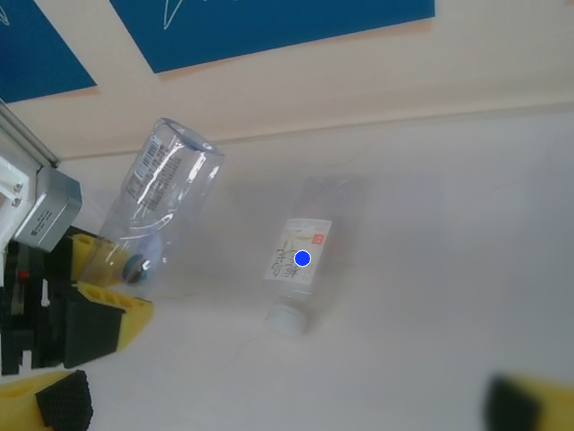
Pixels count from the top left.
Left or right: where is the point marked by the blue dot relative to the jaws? right
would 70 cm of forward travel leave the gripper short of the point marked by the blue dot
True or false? false
